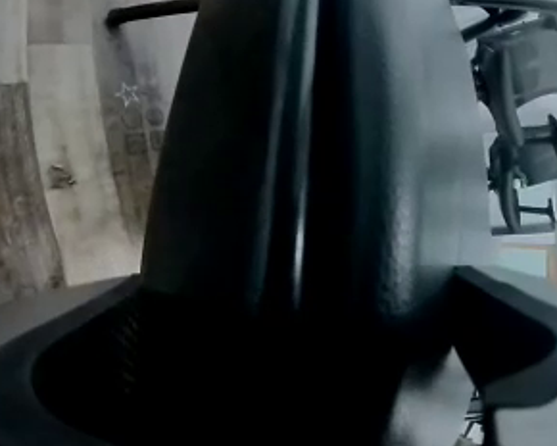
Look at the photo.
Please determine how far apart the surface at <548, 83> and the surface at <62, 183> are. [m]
2.258
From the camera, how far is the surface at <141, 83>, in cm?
39.0
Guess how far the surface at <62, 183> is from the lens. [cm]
33.7
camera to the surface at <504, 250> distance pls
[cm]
234.5
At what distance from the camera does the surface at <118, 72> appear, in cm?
36.2
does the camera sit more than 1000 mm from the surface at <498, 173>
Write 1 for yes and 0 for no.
1
